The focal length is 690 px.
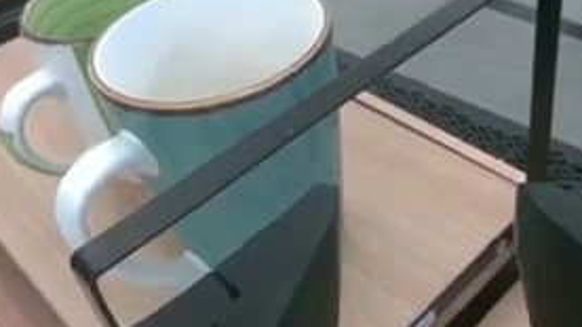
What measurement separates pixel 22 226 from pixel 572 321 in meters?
0.36

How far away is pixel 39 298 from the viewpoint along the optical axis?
0.41 m

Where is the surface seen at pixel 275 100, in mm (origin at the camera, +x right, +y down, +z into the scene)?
(-5, -23, 244)

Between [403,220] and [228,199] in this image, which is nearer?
[228,199]

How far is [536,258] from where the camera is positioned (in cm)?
9.2

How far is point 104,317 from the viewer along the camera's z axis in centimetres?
18.2

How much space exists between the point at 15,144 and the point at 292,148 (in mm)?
147

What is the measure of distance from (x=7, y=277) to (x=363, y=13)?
194.8 cm

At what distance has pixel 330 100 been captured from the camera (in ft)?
0.66

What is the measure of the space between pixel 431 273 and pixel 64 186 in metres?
0.16

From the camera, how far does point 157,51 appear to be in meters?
0.28

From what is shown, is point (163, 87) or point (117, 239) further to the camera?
point (163, 87)

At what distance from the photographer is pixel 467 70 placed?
1.90 m

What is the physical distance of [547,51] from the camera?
27.8 centimetres

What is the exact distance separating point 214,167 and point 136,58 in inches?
4.29

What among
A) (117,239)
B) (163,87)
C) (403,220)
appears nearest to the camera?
(117,239)

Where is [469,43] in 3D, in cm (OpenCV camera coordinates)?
(54.4, -36.5, 200.5)

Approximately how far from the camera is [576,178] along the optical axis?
2.471 feet

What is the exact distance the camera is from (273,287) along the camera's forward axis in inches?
2.84

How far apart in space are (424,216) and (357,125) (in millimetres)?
84

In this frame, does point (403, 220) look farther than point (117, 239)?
Yes

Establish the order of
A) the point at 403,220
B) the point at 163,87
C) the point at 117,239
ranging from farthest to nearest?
the point at 403,220
the point at 163,87
the point at 117,239

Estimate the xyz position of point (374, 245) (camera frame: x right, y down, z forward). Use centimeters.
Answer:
(4.1, 3.9, 33.1)
